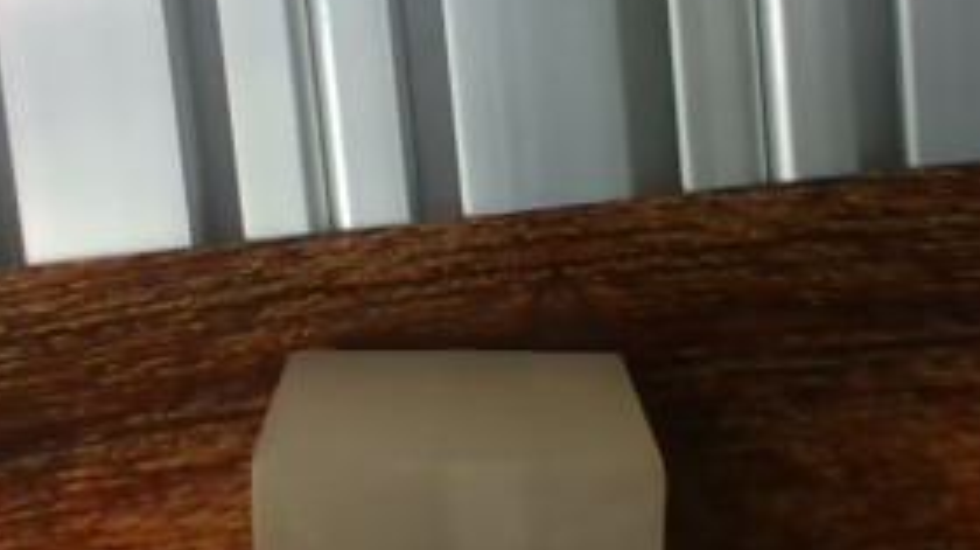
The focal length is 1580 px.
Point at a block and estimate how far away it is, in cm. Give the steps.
Position in the image: (456, 467)
Opposite edges: (253, 509), (663, 509)
Size in the image = 663 - 253 = 410 px
Physical size: about 5.1 cm
Distance from the camera = focal length * physical size / size in the image = 1580 * 5.1 / 410 = 19.7 cm
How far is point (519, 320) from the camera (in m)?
0.28
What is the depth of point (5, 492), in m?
0.29
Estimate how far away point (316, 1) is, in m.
0.28
